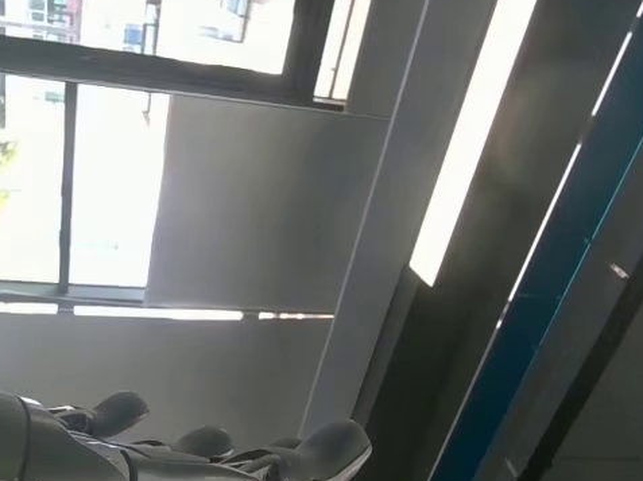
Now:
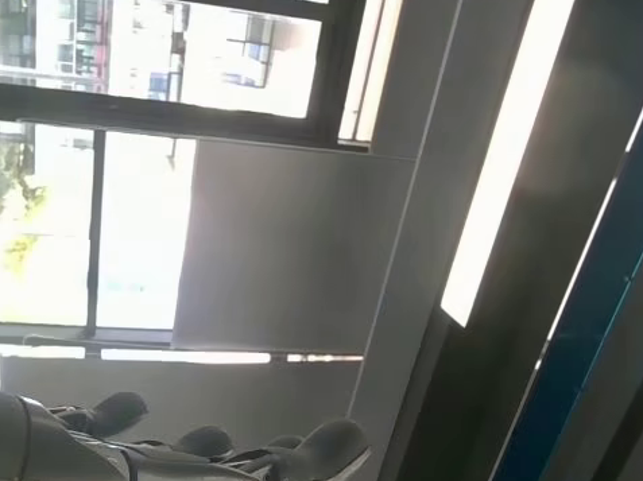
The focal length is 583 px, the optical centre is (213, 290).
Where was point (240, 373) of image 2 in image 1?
[213, 331]
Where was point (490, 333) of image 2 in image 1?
[456, 292]
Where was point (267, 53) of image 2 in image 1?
[246, 6]
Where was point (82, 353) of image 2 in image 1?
[55, 309]
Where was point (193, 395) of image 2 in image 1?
[166, 352]
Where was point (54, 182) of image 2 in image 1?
[26, 136]
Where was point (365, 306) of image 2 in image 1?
[337, 266]
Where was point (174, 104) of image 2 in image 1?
[149, 57]
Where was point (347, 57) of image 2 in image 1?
[324, 14]
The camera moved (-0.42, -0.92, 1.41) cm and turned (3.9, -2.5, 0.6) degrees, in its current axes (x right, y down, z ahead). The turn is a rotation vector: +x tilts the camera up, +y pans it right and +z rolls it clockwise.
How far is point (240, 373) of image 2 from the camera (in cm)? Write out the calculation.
Match in image 1: (213, 331)
Lens distortion: small
With the camera's turn undone = (213, 331) rotated by (-3.9, 2.5, -0.6) degrees = (239, 371)
Parallax in y = 371 - 373 = -2 px, too small to triangulate
Depth by eye ≈ 322.4 cm
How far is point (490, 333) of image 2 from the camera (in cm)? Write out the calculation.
Match in image 1: (456, 292)
Lens distortion: small
With the camera's turn undone = (456, 292) rotated by (-3.9, 2.5, -0.6) degrees = (487, 329)
Parallax in y = 329 - 333 = -4 px, too small to triangulate
Depth by eye ≈ 298.3 cm
